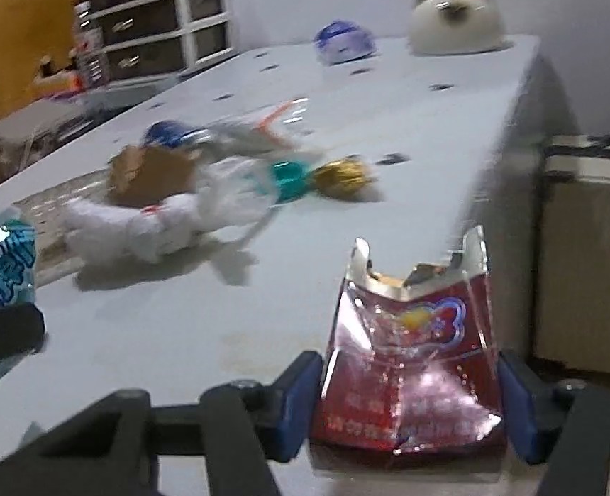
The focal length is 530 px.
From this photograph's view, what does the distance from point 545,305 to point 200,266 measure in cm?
85.0

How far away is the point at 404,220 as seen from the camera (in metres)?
0.393

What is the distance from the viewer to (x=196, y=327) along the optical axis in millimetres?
330

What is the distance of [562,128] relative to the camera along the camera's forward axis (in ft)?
3.321

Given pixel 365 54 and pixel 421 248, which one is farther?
pixel 365 54

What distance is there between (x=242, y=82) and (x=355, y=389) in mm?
887

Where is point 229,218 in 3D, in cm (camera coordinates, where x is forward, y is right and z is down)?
(40.5, -5.9, -2.2)

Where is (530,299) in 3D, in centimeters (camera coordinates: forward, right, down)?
(100.6, 45.6, 10.8)

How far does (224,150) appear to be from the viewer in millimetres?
515

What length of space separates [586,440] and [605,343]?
1105 millimetres

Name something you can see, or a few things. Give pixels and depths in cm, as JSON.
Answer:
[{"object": "red packet", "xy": [412, 365], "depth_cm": 13.1}]

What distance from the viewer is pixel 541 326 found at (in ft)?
3.429

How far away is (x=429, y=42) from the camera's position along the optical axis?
86.3 cm

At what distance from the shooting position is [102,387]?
296 mm

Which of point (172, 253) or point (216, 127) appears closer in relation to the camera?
point (172, 253)

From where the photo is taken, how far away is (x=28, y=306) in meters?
0.192

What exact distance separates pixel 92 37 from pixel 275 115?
910 millimetres
